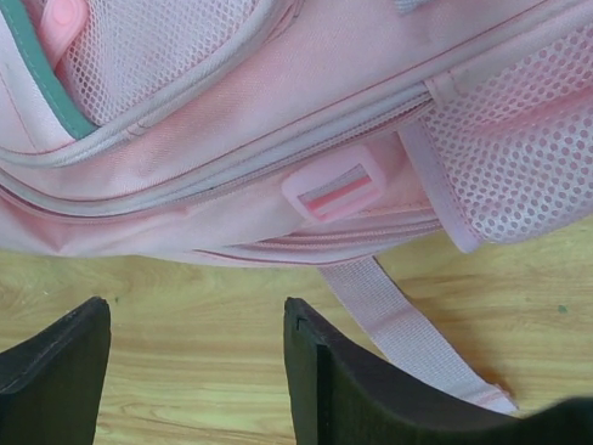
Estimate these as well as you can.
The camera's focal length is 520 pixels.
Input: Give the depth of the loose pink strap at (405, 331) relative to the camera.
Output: 25.3 cm
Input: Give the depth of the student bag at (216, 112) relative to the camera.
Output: 15.9 cm
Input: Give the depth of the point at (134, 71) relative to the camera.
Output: 15.7 cm
